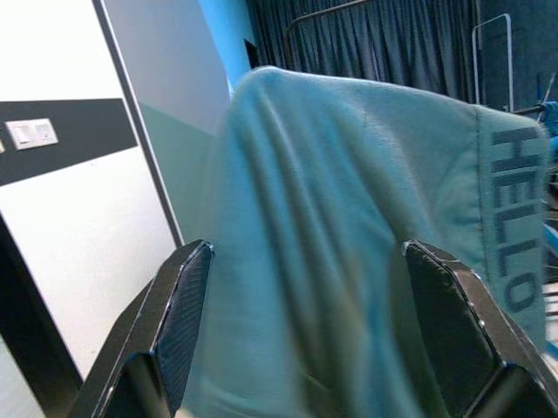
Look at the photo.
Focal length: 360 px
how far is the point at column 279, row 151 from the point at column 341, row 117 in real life ~23 mm
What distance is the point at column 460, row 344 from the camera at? ~75 mm
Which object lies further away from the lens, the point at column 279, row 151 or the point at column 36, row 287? the point at column 36, row 287
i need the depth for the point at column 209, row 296 ~110 mm
